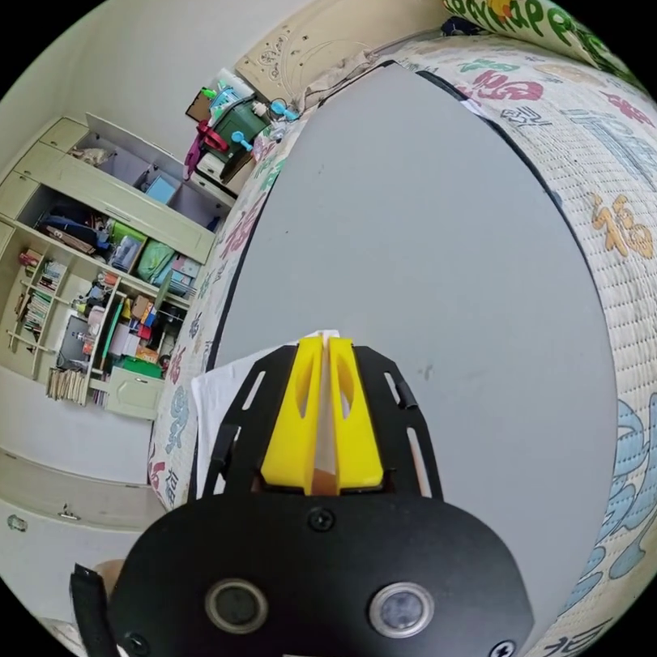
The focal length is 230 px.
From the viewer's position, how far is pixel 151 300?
263.5cm

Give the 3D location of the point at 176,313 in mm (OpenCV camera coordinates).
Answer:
(-2124, -234, 2765)

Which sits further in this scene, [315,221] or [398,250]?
[315,221]

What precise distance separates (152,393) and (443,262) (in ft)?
11.407

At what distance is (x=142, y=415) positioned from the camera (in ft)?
7.510

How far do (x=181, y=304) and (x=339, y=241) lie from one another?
3.274m

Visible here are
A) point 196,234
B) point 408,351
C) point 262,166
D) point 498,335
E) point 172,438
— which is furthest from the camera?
point 196,234

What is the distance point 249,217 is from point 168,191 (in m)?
3.346

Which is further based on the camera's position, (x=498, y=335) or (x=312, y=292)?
(x=312, y=292)

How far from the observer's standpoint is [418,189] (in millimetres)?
300

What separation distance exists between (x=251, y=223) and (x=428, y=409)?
3.028ft

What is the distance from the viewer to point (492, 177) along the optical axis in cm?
22.2

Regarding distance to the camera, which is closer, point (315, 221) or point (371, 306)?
point (371, 306)

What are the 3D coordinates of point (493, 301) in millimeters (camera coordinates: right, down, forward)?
(159, -28, 187)

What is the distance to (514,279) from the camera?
0.584 ft

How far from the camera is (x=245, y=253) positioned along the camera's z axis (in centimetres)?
71.1

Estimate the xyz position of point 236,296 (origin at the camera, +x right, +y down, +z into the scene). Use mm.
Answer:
(-250, -92, 594)

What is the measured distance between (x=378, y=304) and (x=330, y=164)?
493 millimetres

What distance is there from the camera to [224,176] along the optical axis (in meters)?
2.168

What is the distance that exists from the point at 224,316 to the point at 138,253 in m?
3.161

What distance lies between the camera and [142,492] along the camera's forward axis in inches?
87.00

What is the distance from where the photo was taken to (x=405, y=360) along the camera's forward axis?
0.226 meters

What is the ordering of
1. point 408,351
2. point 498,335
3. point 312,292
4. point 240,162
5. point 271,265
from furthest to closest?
point 240,162 > point 271,265 > point 312,292 > point 408,351 > point 498,335
